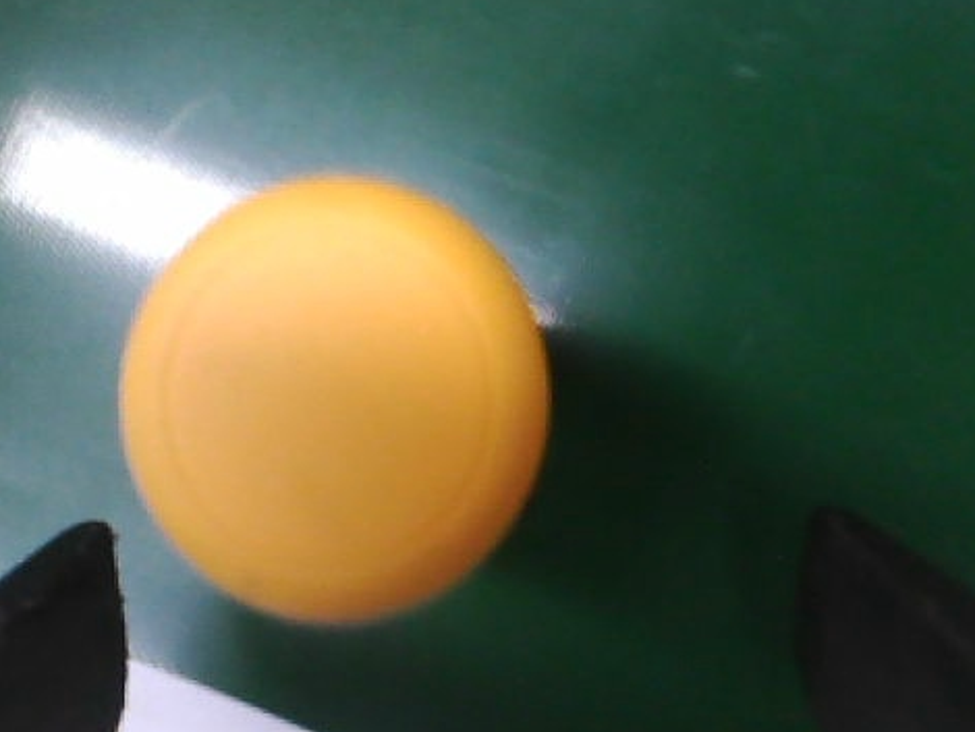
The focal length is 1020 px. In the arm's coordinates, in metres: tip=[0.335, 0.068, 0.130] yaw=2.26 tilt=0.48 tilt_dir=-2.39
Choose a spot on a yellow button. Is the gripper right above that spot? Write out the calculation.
Yellow button: at (335, 382)
Where the gripper would land: (490, 552)
Error right in the image: about -0.012 m
Error up in the image: about 0.023 m
Image right, in the arm's axes = (cos(yaw), sin(yaw)) = (cos(2.26), sin(2.26)) = (-0.636, 0.772)
Image up, in the arm's axes = (-sin(yaw), cos(yaw)) = (-0.772, -0.636)
Move = error right * image right + error up * image up = -0.012 * (-0.636, 0.772) + 0.023 * (-0.772, -0.636) = (-0.010, -0.024) m
Target = tip + move = (0.335, 0.068) + (-0.010, -0.024) = (0.325, 0.044) m
Distance to move = sqrt((-0.010)^2 + (-0.024)^2) = 0.026 m
Lined up (within 0.02 m)? 0.026 >= 0.02, so no
